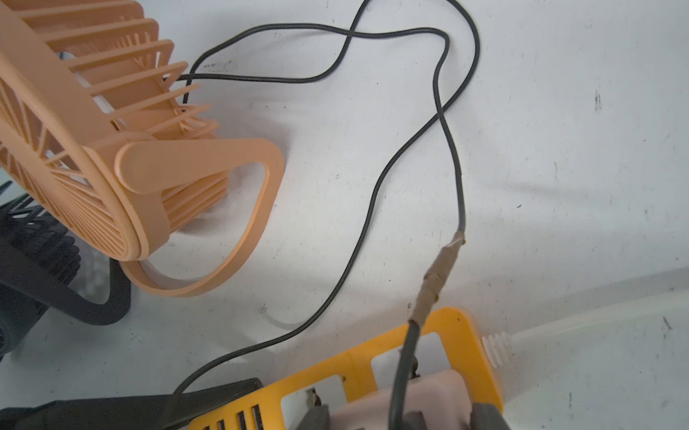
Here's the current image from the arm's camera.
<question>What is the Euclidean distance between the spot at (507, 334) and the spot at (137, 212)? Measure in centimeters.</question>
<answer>17.8 cm.</answer>
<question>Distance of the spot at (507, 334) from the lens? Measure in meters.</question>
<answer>0.142 m.</answer>
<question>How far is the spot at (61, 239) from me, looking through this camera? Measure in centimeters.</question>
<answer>23.3 cm.</answer>
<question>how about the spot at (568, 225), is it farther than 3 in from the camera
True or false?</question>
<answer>True.</answer>
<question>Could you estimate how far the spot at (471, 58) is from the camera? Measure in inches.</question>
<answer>7.4 in.</answer>
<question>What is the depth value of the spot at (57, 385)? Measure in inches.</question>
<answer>9.8 in.</answer>
